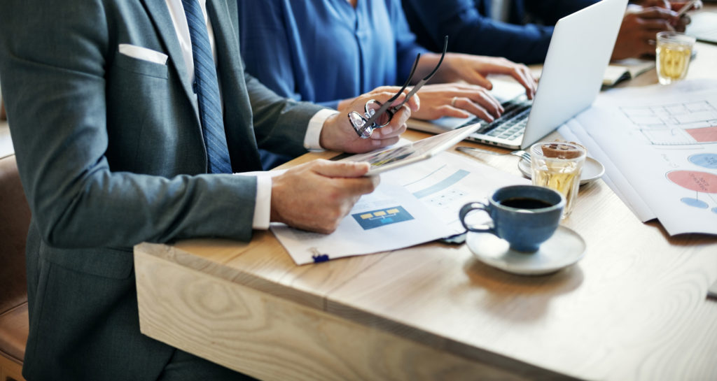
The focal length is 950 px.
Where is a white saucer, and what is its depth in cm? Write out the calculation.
Location: (528, 262)
Edges: (471, 251), (585, 252)
Apparent size = sqrt((585 - 471)**2 + (252 - 251)**2) = 114 px
Real size ~ 13.3 cm
Distance = focal length * real size / apparent size = 950 * 13.3 / 114 = 110.8 cm
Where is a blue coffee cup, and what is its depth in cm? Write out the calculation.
Location: (519, 214)
Edges: (460, 217), (561, 213)
Apparent size = sqrt((561 - 460)**2 + (217 - 213)**2) = 101 px
Real size ~ 11.7 cm
Distance = focal length * real size / apparent size = 950 * 11.7 / 101 = 110.0 cm
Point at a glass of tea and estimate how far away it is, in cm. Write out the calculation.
Location: (559, 168)
Edges: (546, 142), (572, 210)
Apparent size = sqrt((572 - 546)**2 + (210 - 142)**2) = 73 px
Real size ~ 9.7 cm
Distance = focal length * real size / apparent size = 950 * 9.7 / 73 = 126.2 cm
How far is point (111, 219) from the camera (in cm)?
113.6
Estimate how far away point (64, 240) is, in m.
1.15
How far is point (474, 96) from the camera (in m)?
1.60
